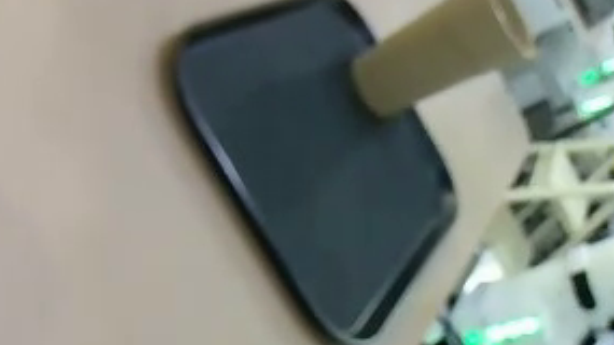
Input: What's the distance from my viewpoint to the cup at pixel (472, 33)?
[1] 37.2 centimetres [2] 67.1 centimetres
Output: 2
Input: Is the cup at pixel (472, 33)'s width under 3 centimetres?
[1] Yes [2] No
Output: 2
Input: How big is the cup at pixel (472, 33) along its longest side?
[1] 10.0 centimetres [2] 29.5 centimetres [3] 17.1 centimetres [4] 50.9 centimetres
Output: 3
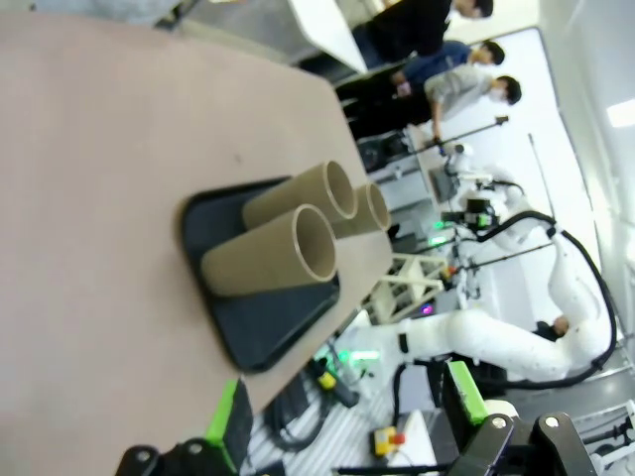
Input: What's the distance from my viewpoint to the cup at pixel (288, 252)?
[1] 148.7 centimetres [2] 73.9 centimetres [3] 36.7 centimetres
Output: 3
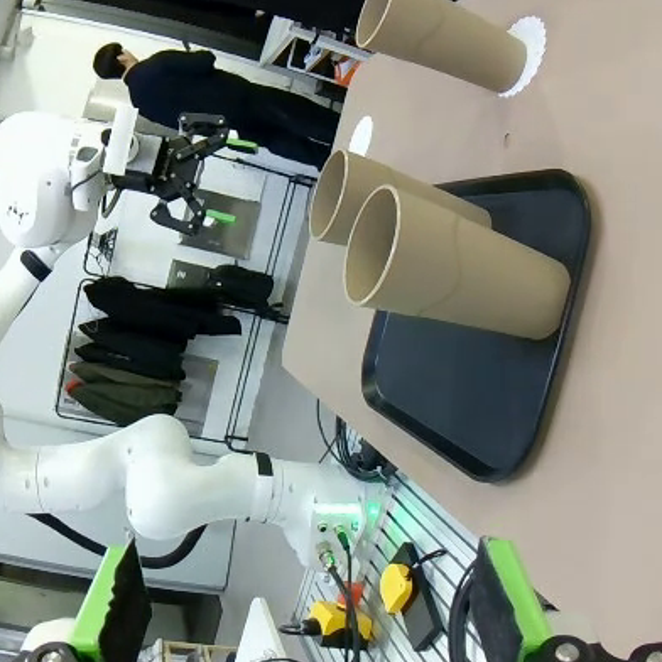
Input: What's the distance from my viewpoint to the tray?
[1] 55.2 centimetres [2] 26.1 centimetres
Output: 1
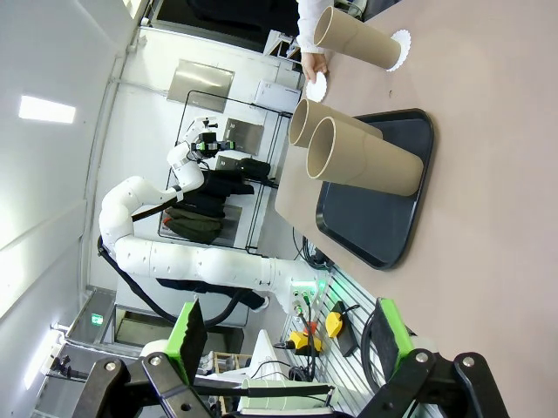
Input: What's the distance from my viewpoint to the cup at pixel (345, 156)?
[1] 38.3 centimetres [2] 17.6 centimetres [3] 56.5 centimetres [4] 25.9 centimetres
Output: 1
